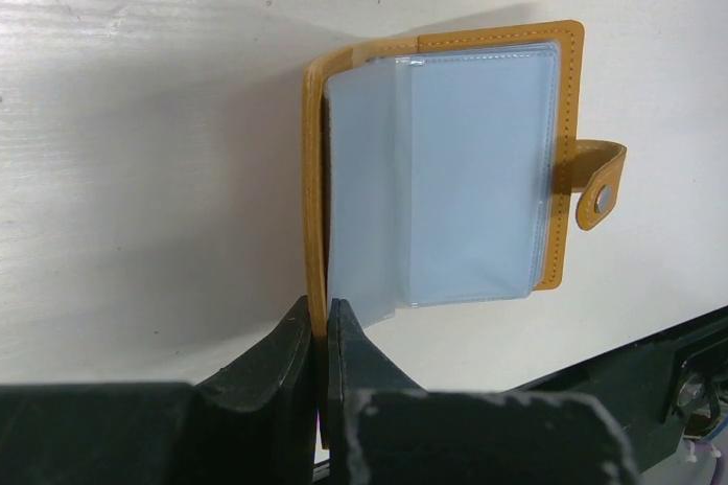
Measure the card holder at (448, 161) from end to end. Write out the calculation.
Physical span: about 10.8 cm
Edges: (446, 34), (474, 300)
Span in pixels = sqrt((474 - 446)^2 + (300 - 34)^2) = 267 px
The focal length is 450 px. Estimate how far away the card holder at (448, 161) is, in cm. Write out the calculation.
Distance = focal length * physical span / span in pixels = 450 * 10.8 / 267 = 18.2 cm
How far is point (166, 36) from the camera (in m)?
0.13
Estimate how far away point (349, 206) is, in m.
0.16
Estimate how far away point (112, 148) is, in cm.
13.1
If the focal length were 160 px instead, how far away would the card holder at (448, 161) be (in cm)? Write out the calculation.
Distance = focal length * physical span / span in pixels = 160 * 10.8 / 267 = 6.5 cm
